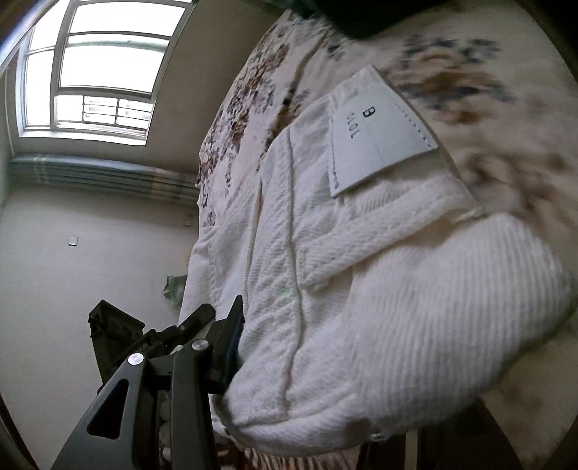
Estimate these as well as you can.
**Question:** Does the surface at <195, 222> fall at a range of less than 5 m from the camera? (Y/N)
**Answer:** Y

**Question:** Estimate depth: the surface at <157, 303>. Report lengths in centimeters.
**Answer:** Looks like 169.1 cm.

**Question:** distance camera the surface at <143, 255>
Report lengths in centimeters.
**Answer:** The depth is 178.8 cm.

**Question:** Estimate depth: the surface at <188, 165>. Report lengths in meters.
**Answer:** The camera is 1.828 m from the surface at <188, 165>.

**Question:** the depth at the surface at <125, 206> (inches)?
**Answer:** Depth: 71.5 in.

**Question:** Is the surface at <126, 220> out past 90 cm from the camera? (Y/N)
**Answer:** Y

